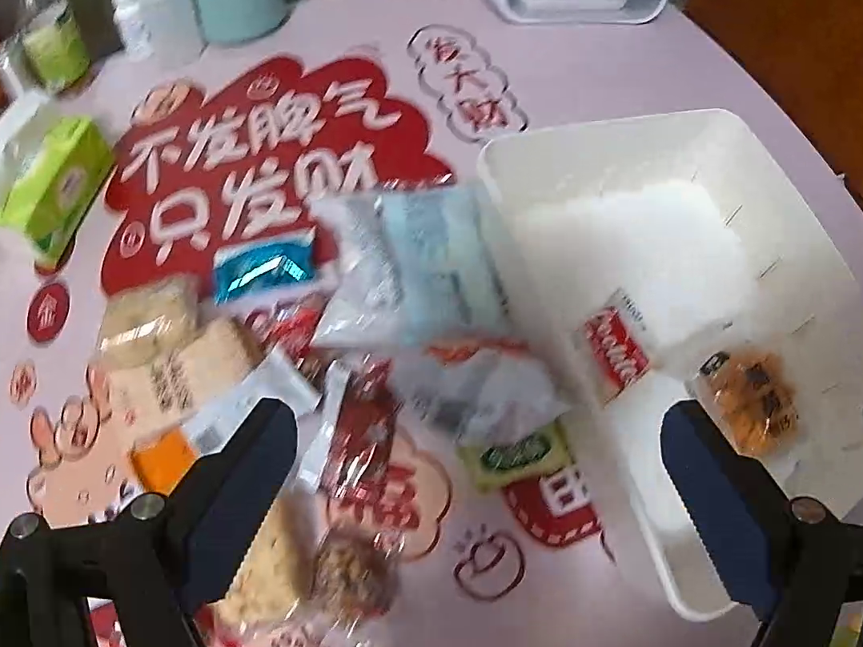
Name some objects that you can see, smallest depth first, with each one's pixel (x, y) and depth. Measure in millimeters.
1. red snack packet: [356, 464], 280 mm
2. green snack packet: [544, 452], 285 mm
3. red snack packet: [290, 327], 300 mm
4. red snack packet: [614, 339], 327 mm
5. light blue plastic package: [416, 266], 328 mm
6. blue snack packet: [449, 283], 331 mm
7. light blue plastic package: [266, 264], 333 mm

